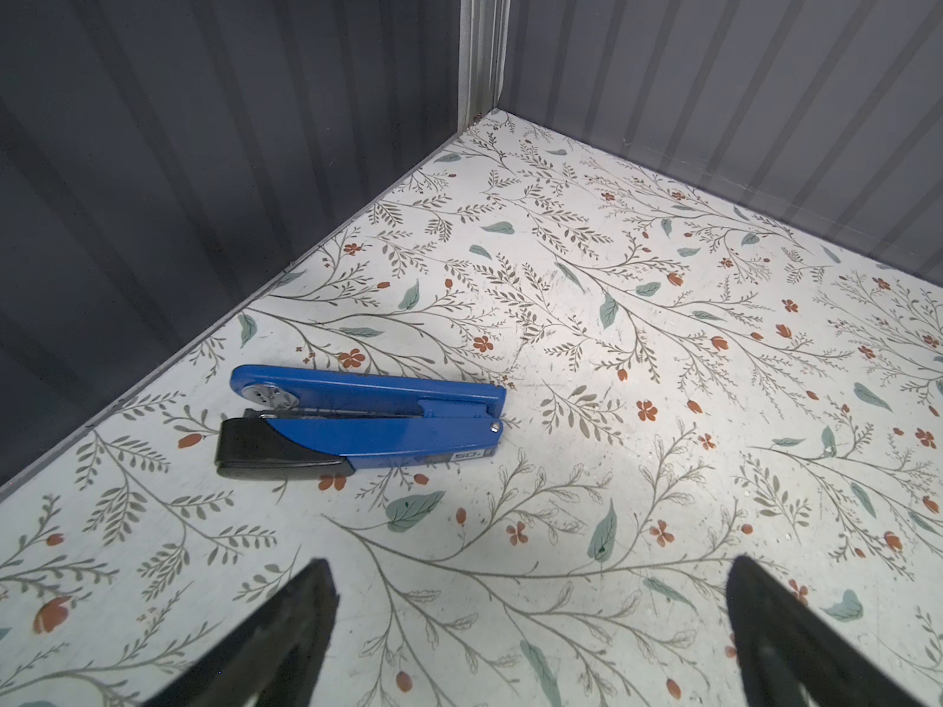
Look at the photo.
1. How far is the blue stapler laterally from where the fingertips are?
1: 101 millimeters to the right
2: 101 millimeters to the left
2
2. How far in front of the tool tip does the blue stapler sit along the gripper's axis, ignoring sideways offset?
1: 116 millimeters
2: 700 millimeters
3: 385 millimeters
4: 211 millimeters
1
